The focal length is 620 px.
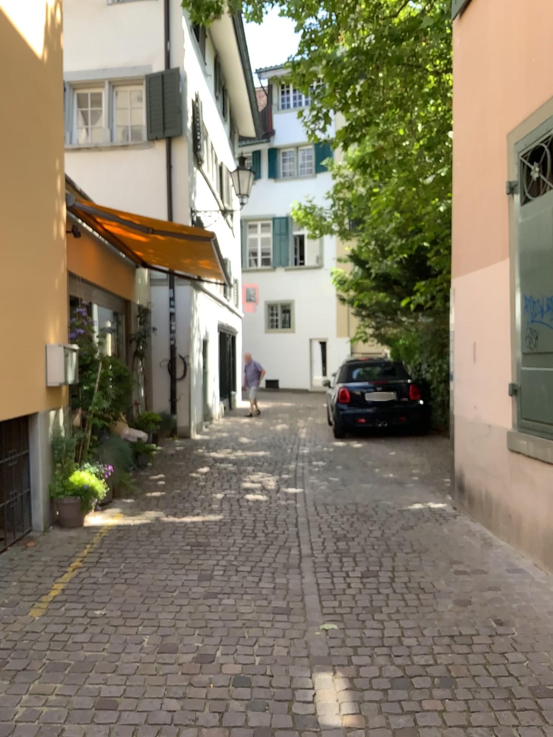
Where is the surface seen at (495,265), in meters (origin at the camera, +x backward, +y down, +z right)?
(-4.84, -0.79, 1.70)

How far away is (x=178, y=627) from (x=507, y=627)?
1737mm

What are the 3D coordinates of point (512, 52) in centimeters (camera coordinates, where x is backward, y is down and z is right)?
(-449, -228, 170)

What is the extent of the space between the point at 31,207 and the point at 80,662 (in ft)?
11.4

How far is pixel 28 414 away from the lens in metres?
4.89

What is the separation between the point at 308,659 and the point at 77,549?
7.64ft

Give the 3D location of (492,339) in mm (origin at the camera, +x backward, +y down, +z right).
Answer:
(-4863, -209, 1686)

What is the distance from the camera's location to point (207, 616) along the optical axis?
11.4 ft

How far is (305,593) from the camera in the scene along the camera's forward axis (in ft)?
12.5

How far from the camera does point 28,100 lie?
483cm

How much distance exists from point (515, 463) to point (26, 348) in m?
3.81

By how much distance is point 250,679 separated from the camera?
9.18ft

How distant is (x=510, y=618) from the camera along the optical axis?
3.36m

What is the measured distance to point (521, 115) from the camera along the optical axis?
4258mm

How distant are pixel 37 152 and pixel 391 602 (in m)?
4.28

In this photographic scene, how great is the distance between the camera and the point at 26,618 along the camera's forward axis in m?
3.39

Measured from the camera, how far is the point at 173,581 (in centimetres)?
400

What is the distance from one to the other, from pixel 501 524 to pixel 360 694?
2.48m
